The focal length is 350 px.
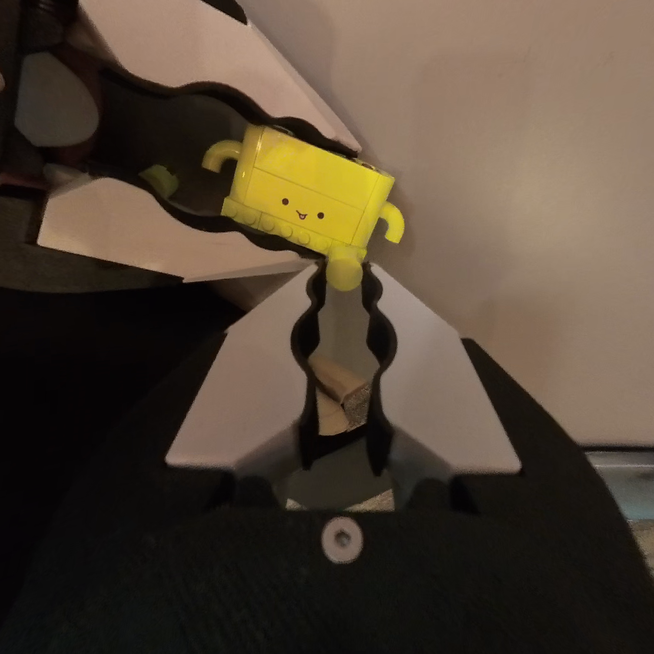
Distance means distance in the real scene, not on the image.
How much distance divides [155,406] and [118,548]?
0.088 feet

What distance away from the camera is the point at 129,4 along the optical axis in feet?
0.275

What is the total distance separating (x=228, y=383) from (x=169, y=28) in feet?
0.313

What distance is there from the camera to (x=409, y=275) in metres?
0.203

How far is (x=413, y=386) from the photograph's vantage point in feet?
0.261

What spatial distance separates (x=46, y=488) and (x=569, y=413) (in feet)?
1.054

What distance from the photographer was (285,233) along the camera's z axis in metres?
0.149

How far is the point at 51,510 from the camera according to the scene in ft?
0.510

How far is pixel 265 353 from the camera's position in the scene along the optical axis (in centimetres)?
9.0

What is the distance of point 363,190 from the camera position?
0.140 metres

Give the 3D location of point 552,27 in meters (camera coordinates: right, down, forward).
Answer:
(0.089, -0.118, 0.123)

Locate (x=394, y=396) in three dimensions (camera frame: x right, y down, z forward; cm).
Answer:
(1.5, 1.5, 7.8)

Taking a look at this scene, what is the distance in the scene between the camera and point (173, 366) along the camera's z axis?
0.685 feet

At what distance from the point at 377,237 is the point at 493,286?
0.076 metres

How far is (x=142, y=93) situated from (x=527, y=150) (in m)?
0.158

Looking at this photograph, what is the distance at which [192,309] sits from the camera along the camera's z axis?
22.3 cm

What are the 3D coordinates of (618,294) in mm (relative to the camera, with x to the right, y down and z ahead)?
(172, -20, 195)

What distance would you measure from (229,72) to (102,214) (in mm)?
57
